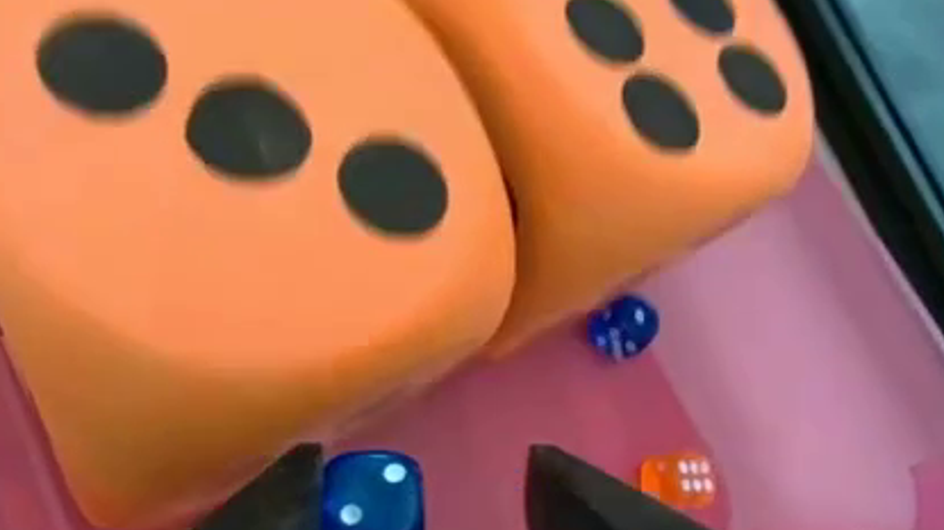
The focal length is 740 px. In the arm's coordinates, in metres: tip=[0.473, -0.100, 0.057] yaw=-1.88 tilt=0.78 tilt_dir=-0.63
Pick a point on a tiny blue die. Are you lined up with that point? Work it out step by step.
Tiny blue die: pixel (371, 478)
Where the gripper would land if lowered straight down: (435, 479)
Error right in the image ≈ -0.009 m
Error up in the image ≈ -0.001 m
Image right, in the arm's axes = (cos(yaw), sin(yaw)) = (cos(-1.88), sin(-1.88)) = (-0.304, -0.953)
Image up, in the arm's axes = (-sin(yaw), cos(yaw)) = (0.953, -0.304)
Move = error right × image right + error up × image up = -0.009 × (-0.304, -0.953) + (-0.001) × (0.953, -0.304) = (0.002, 0.009) m
New position = tip + move = (0.473, -0.100) + (0.002, 0.009) = (0.475, -0.091) m
Length of the move = √(0.002² + 0.009²) = 0.009 m
Lined up (within 0.02 m)? 0.009 < 0.02, so yes
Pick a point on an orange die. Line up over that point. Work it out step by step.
Orange die: pixel (678, 481)
Where the gripper would land if lowered straight down: (435, 479)
Error right in the image ≈ 0.095 m
Error up in the image ≈ 0.017 m
Image right, in the arm's axes = (cos(yaw), sin(yaw)) = (cos(-1.88), sin(-1.88)) = (-0.304, -0.953)
Image up, in the arm's axes = (-sin(yaw), cos(yaw)) = (0.953, -0.304)
Move = error right × image right + error up × image up = 0.095 × (-0.304, -0.953) + 0.017 × (0.953, -0.304) = (-0.013, -0.096) m
New position = tip + move = (0.473, -0.100) + (-0.013, -0.096) = (0.460, -0.196) m
Length of the move = √((-0.013)² + (-0.096)²) = 0.097 m
Lined up before the move (within 0.02 m)? 0.097 ≥ 0.02, so no
